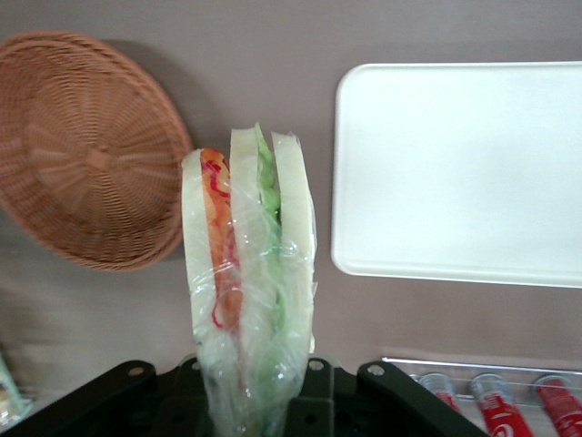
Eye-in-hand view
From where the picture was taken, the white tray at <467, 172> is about 42cm away.
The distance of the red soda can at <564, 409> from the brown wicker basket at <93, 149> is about 73cm.
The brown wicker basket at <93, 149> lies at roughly 45cm from the camera.
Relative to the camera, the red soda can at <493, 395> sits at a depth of 51cm.
